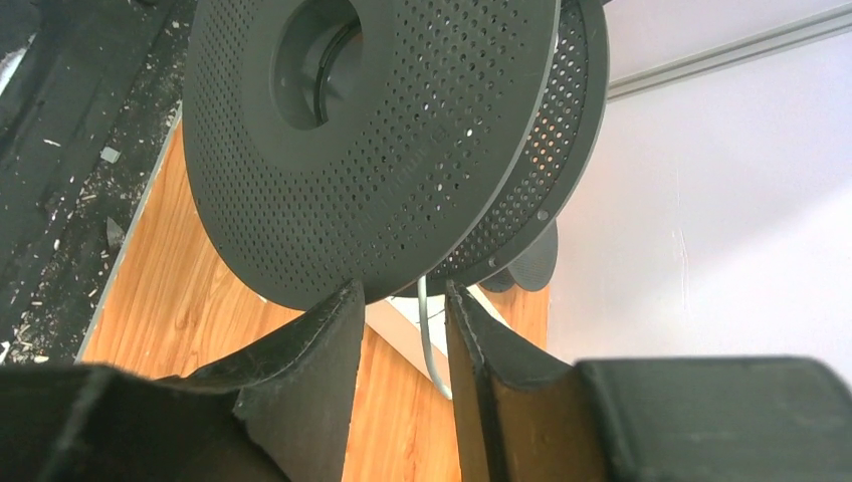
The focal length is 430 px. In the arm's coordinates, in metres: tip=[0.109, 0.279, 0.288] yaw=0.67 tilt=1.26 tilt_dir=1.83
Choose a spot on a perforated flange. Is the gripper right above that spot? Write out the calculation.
Perforated flange: at (339, 200)
Going straight down, the gripper lands at: (133, 306)
Gap right in the image ≈ -0.017 m, ignoring height (the point only appears right of the landing spot because of the viewpoint)
Gap up in the image ≈ 0.032 m
Image right, in the arm's axes = (cos(yaw), sin(yaw)) = (cos(0.67), sin(0.67)) = (0.784, 0.621)
Image up, in the arm's axes = (-sin(yaw), cos(yaw)) = (-0.621, 0.784)
Move = gap right × image right + gap up × image up = -0.017 × (0.784, 0.621) + 0.032 × (-0.621, 0.784) = (-0.033, 0.015) m
Target = tip + move = (0.109, 0.279) + (-0.033, 0.015) = (0.076, 0.294) m
Distance to move = √((-0.033)² + 0.015²) = 0.036 m
Lined up (within 0.02 m)? 0.036 ≥ 0.02, so no
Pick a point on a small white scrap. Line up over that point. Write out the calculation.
Small white scrap: at (111, 155)
Going straight down, the gripper lands at: (133, 306)
Gap right in the image ≈ -0.026 m
Gap up in the image ≈ 0.115 m
Image right, in the arm's axes = (cos(yaw), sin(yaw)) = (cos(0.67), sin(0.67)) = (0.784, 0.621)
Image up, in the arm's axes = (-sin(yaw), cos(yaw)) = (-0.621, 0.784)
Move = gap right × image right + gap up × image up = -0.026 × (0.784, 0.621) + 0.115 × (-0.621, 0.784) = (-0.092, 0.074) m
Target = tip + move = (0.109, 0.279) + (-0.092, 0.074) = (0.017, 0.353) m
Distance to move = √((-0.092)² + 0.074²) = 0.118 m
Lined up to begin with (within 0.02 m)? 0.118 ≥ 0.02, so no
